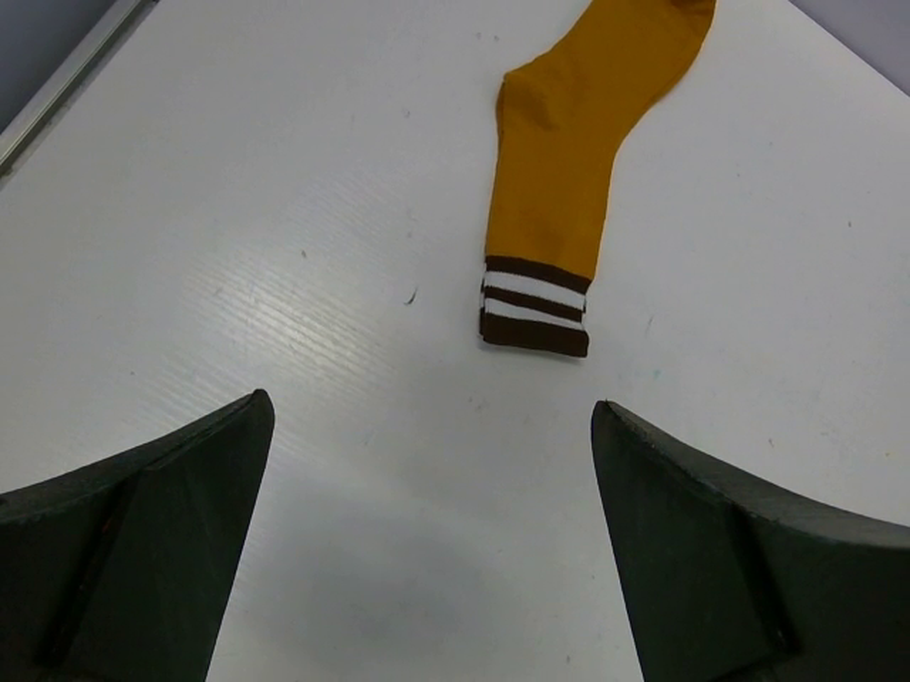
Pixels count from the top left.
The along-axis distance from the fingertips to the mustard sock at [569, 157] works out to 0.255 meters.
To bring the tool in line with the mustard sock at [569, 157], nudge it right.
